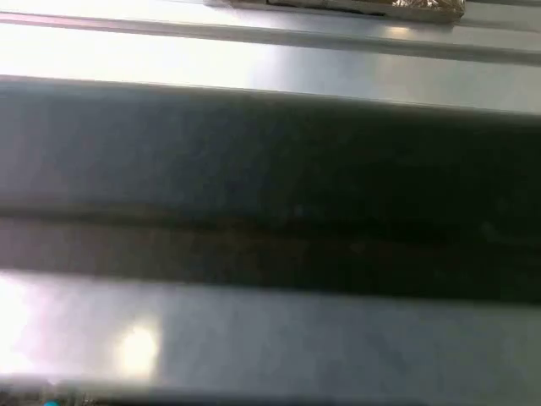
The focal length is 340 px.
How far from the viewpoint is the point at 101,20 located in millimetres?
201

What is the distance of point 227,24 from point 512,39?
178 mm

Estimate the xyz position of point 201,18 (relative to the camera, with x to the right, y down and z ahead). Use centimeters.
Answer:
(-4.1, -11.5, 20.3)

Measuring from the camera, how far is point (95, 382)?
160 millimetres

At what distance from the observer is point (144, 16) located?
20.2 centimetres

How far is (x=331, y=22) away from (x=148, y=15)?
112 millimetres

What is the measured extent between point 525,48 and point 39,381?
1.079 feet

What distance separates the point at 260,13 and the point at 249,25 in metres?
0.011

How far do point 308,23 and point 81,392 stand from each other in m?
0.237

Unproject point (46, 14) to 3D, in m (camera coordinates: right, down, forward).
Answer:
(-0.133, -0.115, 0.199)

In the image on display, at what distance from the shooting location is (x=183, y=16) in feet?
0.666

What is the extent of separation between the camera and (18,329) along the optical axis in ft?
0.532

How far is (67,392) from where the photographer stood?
0.521 ft

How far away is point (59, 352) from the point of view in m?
0.161

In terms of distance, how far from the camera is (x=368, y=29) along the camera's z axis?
20.6cm

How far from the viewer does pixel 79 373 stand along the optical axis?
160 mm

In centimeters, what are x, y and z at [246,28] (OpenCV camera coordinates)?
(-1.3, -10.9, 20.3)
